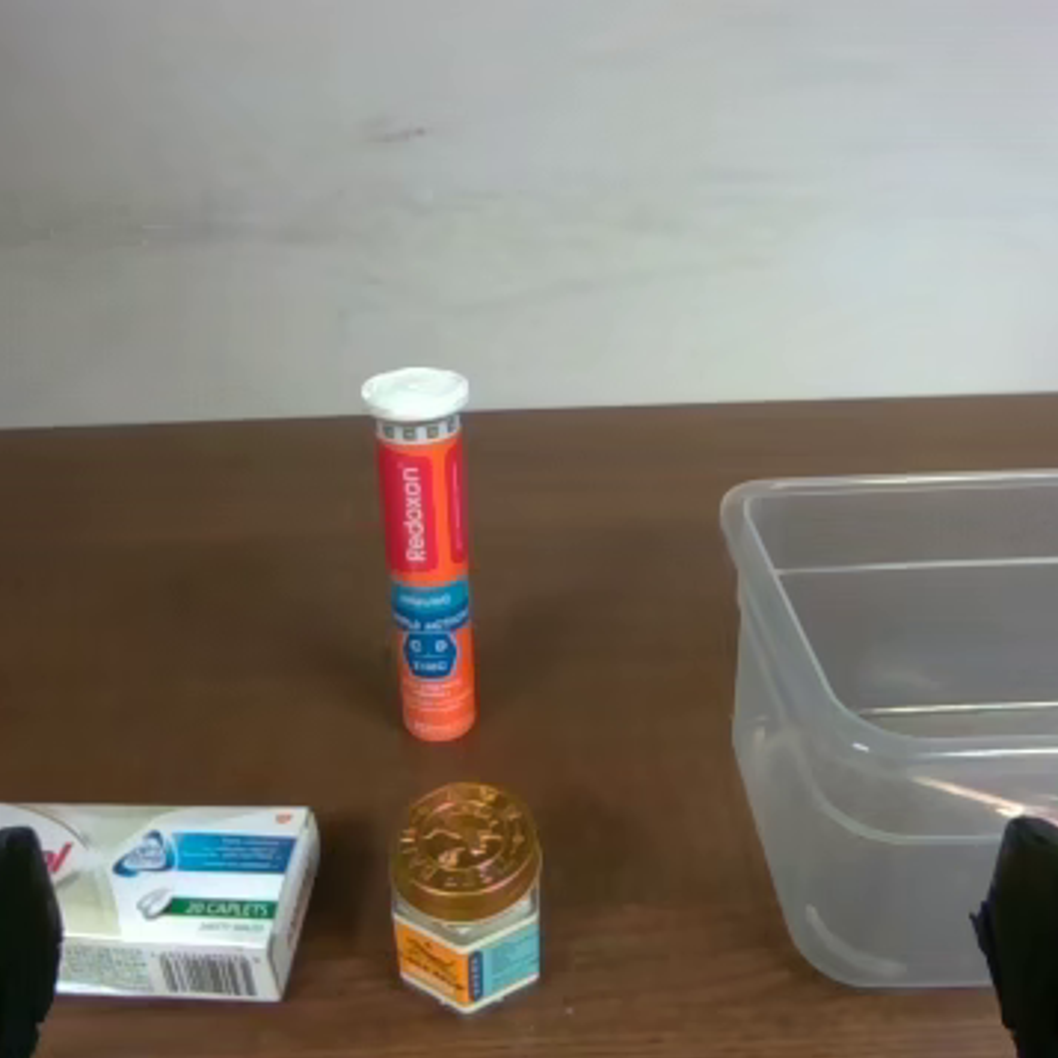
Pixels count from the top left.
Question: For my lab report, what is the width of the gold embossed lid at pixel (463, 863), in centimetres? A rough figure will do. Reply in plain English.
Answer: To grasp the gold embossed lid at pixel (463, 863), the gripper must open about 4 cm.

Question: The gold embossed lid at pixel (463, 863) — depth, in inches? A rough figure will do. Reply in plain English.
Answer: The gold embossed lid at pixel (463, 863) is at a depth of 10 in.

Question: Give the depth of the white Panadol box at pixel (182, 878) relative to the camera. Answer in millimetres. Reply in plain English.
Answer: From where the picture was taken, the white Panadol box at pixel (182, 878) is about 267 mm away.

